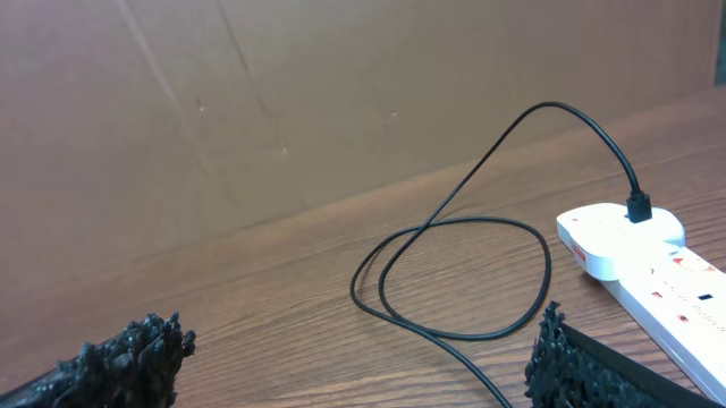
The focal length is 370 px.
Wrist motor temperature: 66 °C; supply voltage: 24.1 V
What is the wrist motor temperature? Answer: The wrist motor temperature is 66 °C.
Given 100 mm, is the strip near x=647, y=266 nearer the camera than that? Return JSON. Answer: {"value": false}
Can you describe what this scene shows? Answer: A black cable lies in a loose loop on a brown wood-grain surface, with a plain brownish panel behind it. One end of the cable goes into a white adapter on a white power strip at the right. Two dark, rough-textured gripper fingers reach in from the bottom corners.
For this image, is the surface at x=178, y=94 less than 1000 mm away from the camera? Return JSON. Answer: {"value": true}
Tell which is farther away: the surface at x=667, y=84 or the plug near x=641, y=209. Return JSON. Answer: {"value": "surface at x=667, y=84"}
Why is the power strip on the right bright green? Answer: The power strip isn't green; it is white.
how far is the strip near x=647, y=266 from the plug near x=641, y=209 in real life
Give it in millimetres. Return JSON. Answer: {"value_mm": 43}
